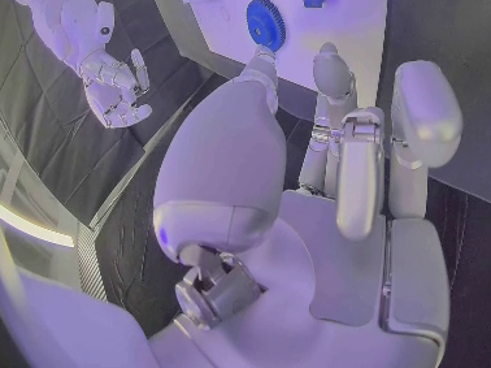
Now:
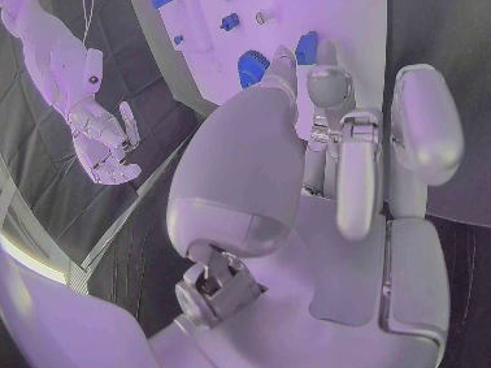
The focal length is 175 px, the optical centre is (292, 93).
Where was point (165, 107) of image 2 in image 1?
[171, 64]
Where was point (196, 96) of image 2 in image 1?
[204, 50]
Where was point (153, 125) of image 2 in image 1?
[159, 82]
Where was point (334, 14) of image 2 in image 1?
out of view
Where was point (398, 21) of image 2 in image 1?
out of view
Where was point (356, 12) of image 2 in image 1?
out of view
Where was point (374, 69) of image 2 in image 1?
[377, 16]
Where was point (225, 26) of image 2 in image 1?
out of view
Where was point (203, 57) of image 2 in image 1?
[211, 7]
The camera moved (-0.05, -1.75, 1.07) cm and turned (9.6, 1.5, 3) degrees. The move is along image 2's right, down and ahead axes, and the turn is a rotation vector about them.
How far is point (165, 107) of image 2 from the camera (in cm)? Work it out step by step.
Same point in image 1: (171, 64)
Lens distortion: too large to triangulate
Estimated depth ≈ 107.8 cm
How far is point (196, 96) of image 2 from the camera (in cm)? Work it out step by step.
Same point in image 1: (204, 50)
Lens distortion: too large to triangulate
Estimated depth ≈ 46.1 cm
